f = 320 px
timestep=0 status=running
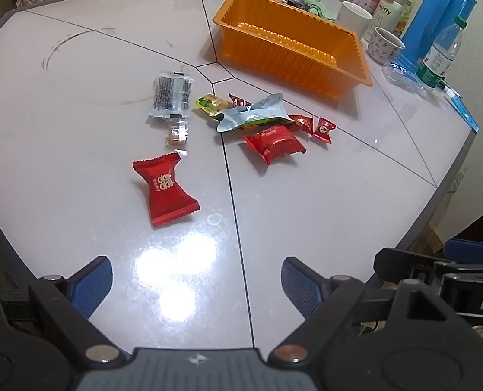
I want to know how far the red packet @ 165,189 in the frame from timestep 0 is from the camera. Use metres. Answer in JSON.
{"estimate_m": 0.302}
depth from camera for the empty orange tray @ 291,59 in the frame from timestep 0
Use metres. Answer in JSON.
{"estimate_m": 0.477}
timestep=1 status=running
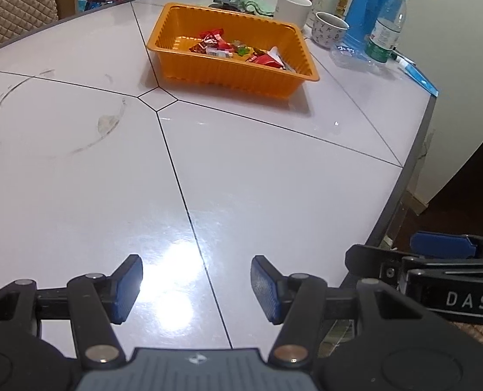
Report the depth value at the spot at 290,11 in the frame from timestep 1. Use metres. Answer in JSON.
{"estimate_m": 0.667}
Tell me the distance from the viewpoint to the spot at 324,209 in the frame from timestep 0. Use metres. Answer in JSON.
{"estimate_m": 0.385}
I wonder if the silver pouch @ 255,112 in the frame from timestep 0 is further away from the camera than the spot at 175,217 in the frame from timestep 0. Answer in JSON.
{"estimate": true}
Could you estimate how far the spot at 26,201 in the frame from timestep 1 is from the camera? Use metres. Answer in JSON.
{"estimate_m": 0.315}
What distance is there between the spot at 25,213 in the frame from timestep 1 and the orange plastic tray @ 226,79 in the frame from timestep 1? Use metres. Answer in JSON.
{"estimate_m": 0.360}
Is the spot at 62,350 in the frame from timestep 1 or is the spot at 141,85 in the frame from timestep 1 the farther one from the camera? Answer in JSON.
{"estimate": "spot at 141,85 in the frame from timestep 1"}
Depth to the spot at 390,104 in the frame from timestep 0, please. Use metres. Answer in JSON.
{"estimate_m": 0.594}
